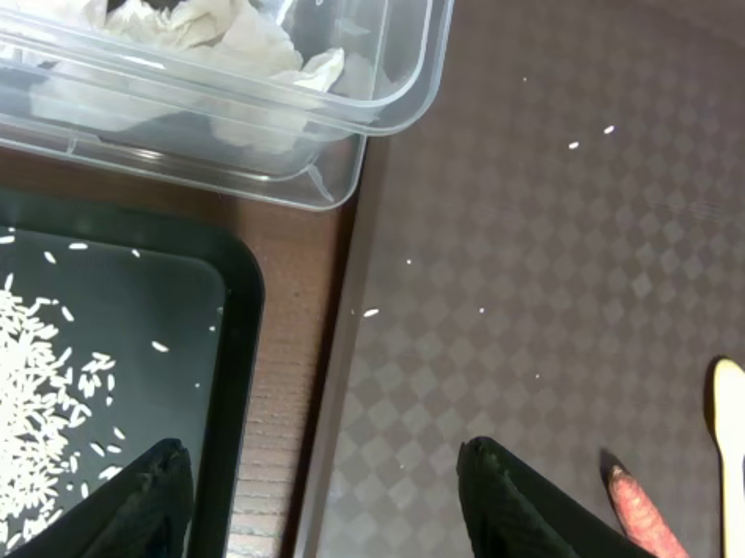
Taken left-right from the claw, the brown tray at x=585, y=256 is located 14.3 cm to the right.
From the fingertips, the distance to the pale yellow spoon comes to 31.2 cm.
Measured along the approach axis, the fingertips are short of the brown tray by 18.2 cm.
